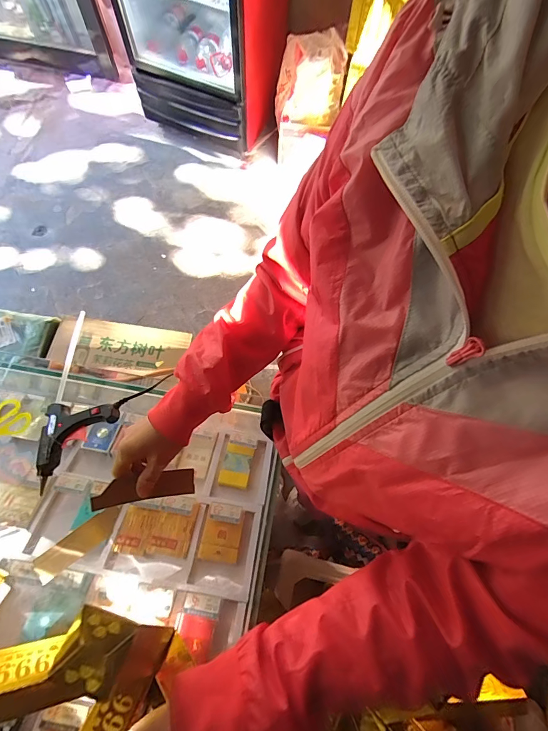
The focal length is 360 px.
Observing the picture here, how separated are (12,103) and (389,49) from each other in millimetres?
2257

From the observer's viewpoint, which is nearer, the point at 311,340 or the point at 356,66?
the point at 311,340

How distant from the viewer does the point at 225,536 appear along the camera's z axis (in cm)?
61.2

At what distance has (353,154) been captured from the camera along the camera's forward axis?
21.9cm

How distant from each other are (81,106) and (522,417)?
2.237 m

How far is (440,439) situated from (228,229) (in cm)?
153.6

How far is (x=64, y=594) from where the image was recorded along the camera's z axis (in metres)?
0.530

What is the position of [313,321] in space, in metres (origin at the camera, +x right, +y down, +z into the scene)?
(0.032, -0.035, 0.285)

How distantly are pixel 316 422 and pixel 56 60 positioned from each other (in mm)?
2363

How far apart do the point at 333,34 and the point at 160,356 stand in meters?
1.478

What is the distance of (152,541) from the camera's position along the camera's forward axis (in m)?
0.592

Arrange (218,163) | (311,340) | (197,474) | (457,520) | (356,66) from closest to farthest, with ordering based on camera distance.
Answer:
(457,520) → (311,340) → (197,474) → (356,66) → (218,163)

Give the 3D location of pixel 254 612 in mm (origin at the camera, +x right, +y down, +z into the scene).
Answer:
(-25, 321, 465)

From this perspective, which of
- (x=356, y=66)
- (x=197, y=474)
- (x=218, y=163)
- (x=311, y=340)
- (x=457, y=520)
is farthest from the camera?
(x=218, y=163)

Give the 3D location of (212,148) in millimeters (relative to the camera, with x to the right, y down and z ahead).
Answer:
(-278, -978, 1614)

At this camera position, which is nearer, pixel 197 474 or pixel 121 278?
pixel 197 474

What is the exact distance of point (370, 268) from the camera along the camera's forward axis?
0.246 m

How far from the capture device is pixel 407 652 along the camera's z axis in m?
0.269

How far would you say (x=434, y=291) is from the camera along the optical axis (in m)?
0.216

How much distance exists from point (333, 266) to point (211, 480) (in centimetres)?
53.0

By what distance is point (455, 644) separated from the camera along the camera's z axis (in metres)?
0.258

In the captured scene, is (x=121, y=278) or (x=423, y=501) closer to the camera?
(x=423, y=501)

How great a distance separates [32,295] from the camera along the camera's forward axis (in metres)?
1.453
